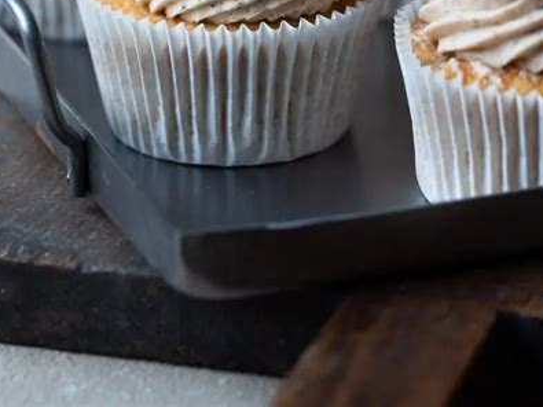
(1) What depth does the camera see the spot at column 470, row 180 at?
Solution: 551 mm
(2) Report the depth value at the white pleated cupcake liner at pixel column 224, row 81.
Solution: 572 mm
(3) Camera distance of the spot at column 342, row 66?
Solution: 585 mm
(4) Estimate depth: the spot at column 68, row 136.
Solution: 565 mm
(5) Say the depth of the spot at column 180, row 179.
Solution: 572 mm
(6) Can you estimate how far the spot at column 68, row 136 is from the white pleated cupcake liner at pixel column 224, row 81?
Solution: 37 mm
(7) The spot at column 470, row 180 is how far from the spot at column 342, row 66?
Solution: 48 mm
